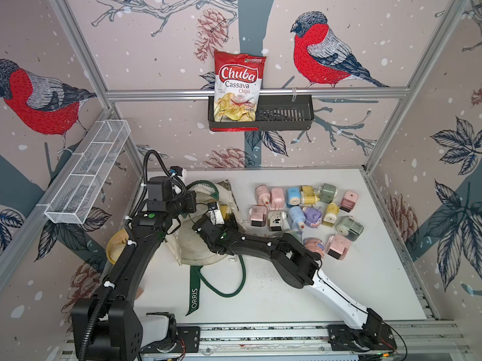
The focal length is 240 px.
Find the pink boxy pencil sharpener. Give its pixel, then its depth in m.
(339, 246), 0.898 m
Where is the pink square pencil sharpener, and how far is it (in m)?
(348, 200), 1.032 m
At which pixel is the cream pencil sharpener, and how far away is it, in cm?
(277, 219), 97.7 cm
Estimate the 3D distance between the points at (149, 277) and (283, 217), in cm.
56.7
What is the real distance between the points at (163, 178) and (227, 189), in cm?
35.4
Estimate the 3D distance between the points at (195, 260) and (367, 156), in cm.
98.7
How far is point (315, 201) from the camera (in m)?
1.065
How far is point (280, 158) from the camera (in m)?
1.241
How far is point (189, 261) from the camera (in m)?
0.881
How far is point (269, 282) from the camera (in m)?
0.869
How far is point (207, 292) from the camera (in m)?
0.846
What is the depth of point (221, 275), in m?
0.883
